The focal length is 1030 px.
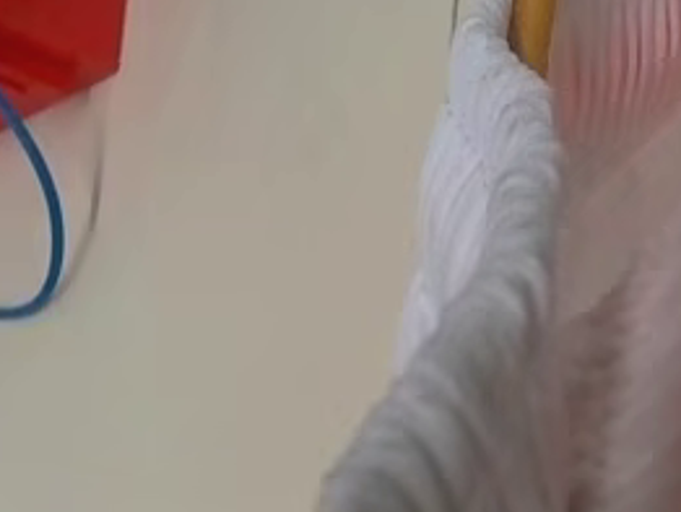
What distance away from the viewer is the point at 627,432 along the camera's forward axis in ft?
0.425

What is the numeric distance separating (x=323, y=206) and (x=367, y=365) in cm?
6.3

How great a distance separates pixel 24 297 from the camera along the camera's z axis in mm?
481

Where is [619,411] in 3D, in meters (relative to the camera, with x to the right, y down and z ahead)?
(0.037, 0.021, 0.133)

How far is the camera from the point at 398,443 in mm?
95

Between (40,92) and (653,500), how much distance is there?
1.351 feet

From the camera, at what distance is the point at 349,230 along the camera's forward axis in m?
0.324

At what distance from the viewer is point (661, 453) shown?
0.407 feet

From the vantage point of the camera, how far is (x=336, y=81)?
356 mm

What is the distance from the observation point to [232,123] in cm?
39.8

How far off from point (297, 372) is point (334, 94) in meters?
0.098

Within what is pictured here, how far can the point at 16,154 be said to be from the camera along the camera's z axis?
1.718ft

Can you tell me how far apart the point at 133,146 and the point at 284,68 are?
0.096 m

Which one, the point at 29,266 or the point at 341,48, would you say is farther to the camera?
the point at 29,266

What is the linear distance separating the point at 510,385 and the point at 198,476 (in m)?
0.259

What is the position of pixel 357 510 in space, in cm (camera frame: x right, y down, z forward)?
(0.2, 2.4, 9.3)

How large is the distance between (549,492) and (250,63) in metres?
0.317

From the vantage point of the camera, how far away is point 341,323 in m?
0.312

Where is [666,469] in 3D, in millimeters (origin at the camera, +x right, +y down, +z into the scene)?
(40, 26, 121)
